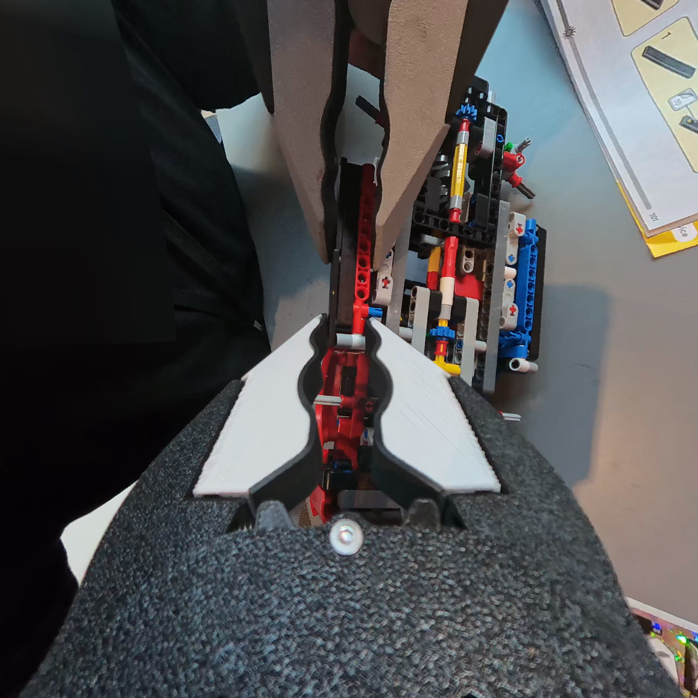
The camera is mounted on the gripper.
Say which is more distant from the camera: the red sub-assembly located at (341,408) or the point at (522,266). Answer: The point at (522,266).
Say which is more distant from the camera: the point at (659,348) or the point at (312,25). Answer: The point at (659,348).
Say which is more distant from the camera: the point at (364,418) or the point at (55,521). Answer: The point at (55,521).
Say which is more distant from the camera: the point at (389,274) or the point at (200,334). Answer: The point at (200,334).
